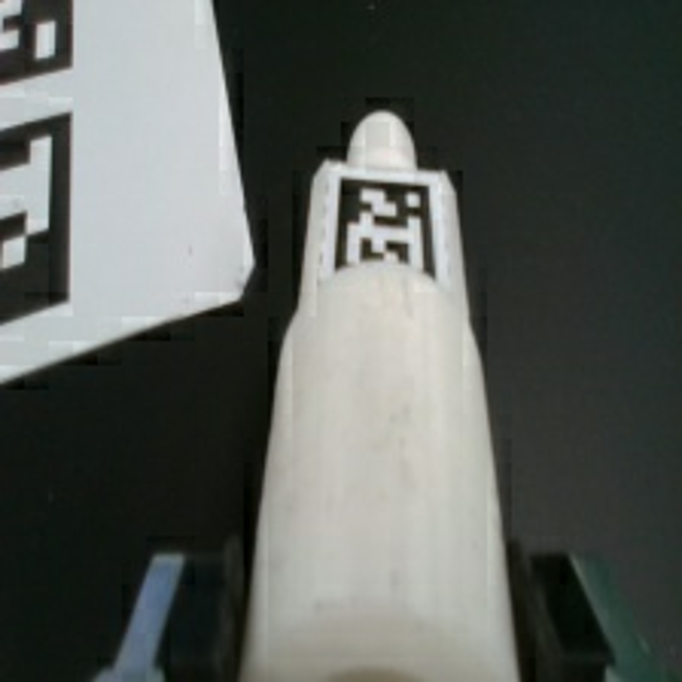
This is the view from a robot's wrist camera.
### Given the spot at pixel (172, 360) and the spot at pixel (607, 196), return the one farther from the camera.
Looks like the spot at pixel (607, 196).

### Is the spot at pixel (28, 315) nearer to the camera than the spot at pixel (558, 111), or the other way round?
The spot at pixel (28, 315) is closer.

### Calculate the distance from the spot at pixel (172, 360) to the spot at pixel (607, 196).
Roughly 0.14 metres in a straight line.

